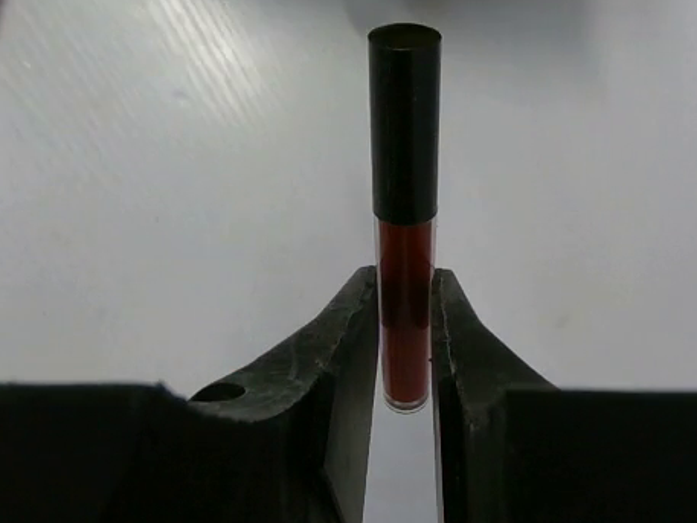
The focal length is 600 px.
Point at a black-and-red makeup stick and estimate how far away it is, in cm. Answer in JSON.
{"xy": [403, 51], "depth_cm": 10.3}
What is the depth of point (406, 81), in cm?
10.6
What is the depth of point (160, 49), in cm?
27.8
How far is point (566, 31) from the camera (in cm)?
32.7
